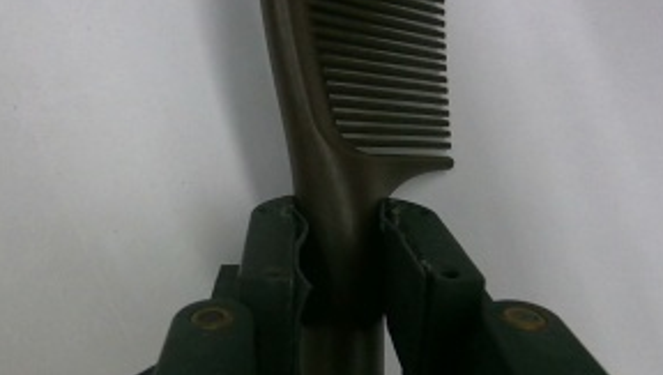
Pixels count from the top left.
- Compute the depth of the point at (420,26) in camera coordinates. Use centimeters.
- Measured from the camera, the point at (420,26) is 10.1 cm away.
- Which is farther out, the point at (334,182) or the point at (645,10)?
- Between the point at (334,182) and the point at (645,10), the greater distance from the camera belongs to the point at (645,10).
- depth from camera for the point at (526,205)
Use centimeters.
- By my estimate, the point at (526,205) is 13.1 cm from the camera.
